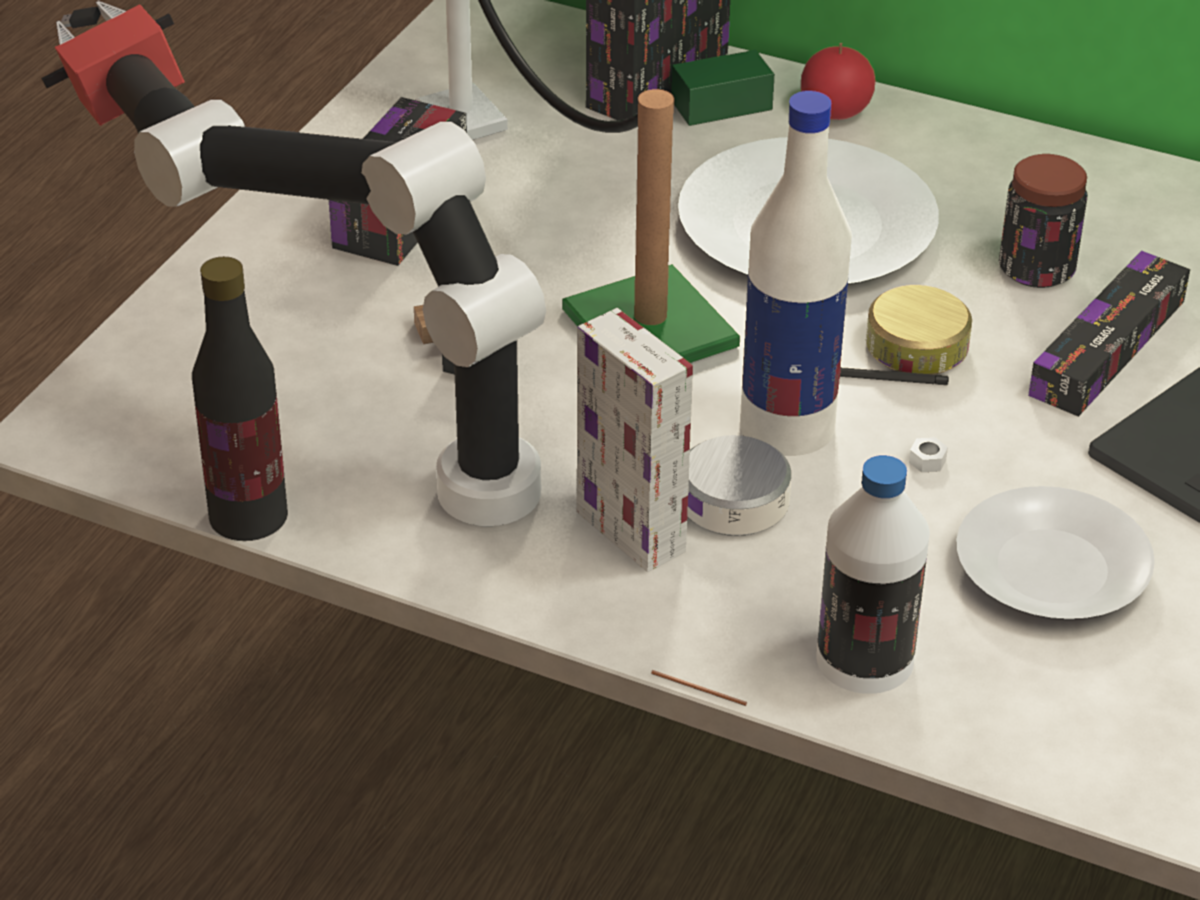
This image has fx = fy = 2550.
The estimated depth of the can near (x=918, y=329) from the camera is 2.07 metres.
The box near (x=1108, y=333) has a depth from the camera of 2.06 metres.
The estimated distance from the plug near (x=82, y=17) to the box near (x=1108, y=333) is 0.88 metres.
